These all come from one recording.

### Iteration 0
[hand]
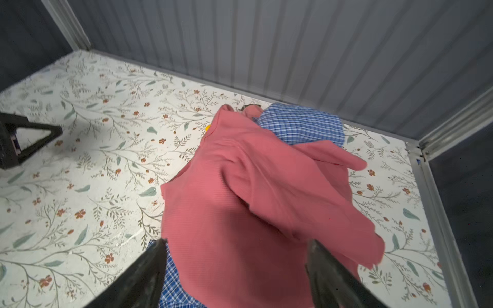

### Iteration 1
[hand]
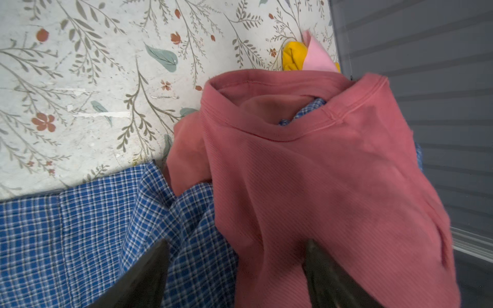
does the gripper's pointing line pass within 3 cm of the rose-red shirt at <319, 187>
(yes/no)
No
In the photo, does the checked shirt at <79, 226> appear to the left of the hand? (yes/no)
Yes
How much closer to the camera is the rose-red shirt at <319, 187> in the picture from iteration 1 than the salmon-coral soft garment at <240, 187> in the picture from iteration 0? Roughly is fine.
5 cm
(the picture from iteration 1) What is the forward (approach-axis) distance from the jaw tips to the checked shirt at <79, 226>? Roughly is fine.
Around 5 cm
